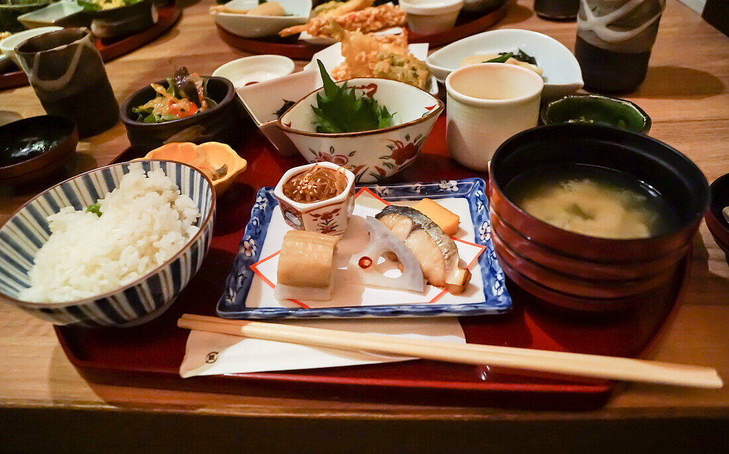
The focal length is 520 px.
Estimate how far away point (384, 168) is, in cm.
34.5
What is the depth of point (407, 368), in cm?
23.3
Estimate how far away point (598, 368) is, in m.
0.212
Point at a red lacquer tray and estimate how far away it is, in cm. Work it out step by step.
Location: (371, 382)
Edges: (56, 329), (655, 338)
Apparent span = sqrt((655 - 56)**2 + (338 - 329)**2) = 599 px
Actual span ~ 27.7 cm
Distance = focal length * actual span / apparent span = 520 * 27.7 / 599 = 24.0 cm
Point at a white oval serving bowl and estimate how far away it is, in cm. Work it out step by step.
Location: (372, 143)
Edges: (292, 141), (437, 118)
Apparent span = sqrt((437 - 292)**2 + (141 - 118)**2) = 147 px
Actual span ~ 9.6 cm
Distance = focal length * actual span / apparent span = 520 * 9.6 / 147 = 34.0 cm
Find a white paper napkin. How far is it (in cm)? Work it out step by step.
Location: (305, 356)
Edges: (182, 360), (462, 330)
Apparent span = sqrt((462 - 182)**2 + (360 - 330)**2) = 282 px
Actual span ~ 13.0 cm
Distance = focal length * actual span / apparent span = 520 * 13.0 / 282 = 24.0 cm
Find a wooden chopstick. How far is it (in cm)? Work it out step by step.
Location: (468, 354)
Edges: (177, 321), (720, 380)
Apparent span = sqrt((720 - 177)**2 + (380 - 321)**2) = 546 px
Actual span ~ 23.2 cm
Distance = focal length * actual span / apparent span = 520 * 23.2 / 546 = 22.1 cm
